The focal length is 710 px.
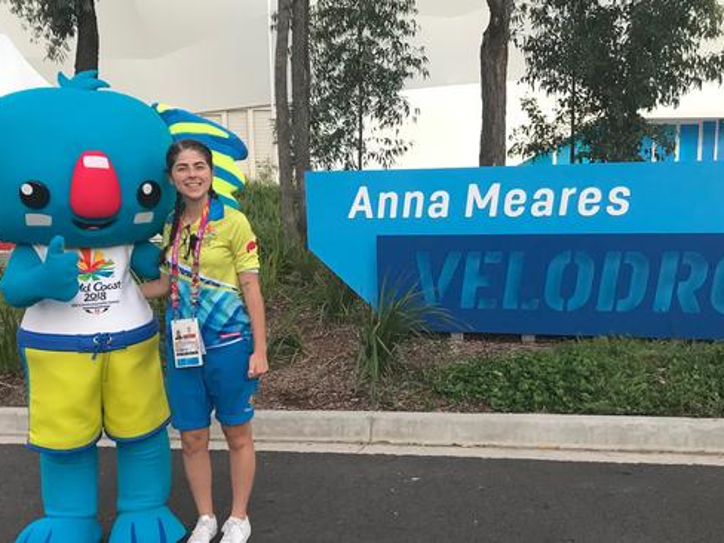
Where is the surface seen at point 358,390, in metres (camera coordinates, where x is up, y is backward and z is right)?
(-0.83, -4.97, -0.02)

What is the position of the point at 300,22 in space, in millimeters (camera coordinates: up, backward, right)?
(2888, -8322, -711)

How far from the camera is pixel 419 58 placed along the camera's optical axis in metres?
13.5

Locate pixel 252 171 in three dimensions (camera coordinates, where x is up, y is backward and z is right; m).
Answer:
(3.51, -25.19, -3.81)

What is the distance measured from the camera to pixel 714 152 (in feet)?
87.0

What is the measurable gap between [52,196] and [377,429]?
96.3 inches

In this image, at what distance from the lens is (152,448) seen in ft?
10.3

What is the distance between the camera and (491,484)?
12.3ft

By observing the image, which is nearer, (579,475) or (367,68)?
(579,475)

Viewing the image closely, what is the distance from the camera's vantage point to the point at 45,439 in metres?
2.91

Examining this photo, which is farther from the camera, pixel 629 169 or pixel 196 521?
pixel 629 169

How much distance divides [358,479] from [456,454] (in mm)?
642

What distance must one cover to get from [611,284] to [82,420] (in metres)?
4.10

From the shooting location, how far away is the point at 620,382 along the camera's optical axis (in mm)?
4607

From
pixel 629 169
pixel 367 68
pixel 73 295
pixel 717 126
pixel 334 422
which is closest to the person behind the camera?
pixel 73 295

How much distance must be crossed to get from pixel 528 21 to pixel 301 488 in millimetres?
10390

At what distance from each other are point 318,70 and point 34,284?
431 inches

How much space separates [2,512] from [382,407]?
2.24m

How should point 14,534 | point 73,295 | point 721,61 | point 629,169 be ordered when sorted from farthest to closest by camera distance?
point 721,61 → point 629,169 → point 14,534 → point 73,295

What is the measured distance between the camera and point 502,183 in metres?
5.89

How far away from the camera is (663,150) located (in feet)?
38.1

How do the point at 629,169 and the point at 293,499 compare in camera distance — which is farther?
the point at 629,169

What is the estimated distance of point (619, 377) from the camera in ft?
15.2
